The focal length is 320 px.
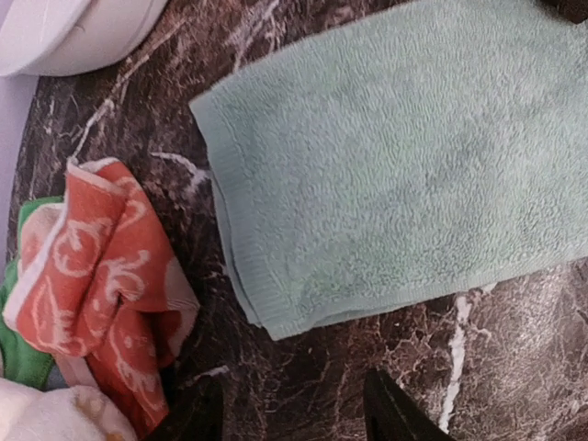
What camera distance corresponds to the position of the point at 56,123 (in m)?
0.260

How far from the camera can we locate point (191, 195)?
0.181 meters

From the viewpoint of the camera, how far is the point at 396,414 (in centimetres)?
6.3

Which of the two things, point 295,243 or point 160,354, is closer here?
point 295,243

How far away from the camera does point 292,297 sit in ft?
0.434

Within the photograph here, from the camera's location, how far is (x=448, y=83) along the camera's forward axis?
111mm

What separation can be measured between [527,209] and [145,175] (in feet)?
0.705

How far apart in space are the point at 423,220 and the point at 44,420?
0.230 m

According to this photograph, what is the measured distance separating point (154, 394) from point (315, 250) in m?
0.129

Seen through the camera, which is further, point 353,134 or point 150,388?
point 150,388

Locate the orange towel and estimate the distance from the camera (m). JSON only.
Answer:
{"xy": [101, 276], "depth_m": 0.158}

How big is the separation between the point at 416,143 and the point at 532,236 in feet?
0.196

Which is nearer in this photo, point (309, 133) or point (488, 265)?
point (488, 265)

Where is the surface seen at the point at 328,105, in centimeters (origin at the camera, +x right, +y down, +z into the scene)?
(1.8, -4.9, 12.7)

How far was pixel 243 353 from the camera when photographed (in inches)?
6.45

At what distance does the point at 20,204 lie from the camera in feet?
0.954

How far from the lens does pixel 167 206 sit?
0.188 meters

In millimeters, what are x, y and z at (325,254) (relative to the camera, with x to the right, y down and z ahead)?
(16, 14, 128)
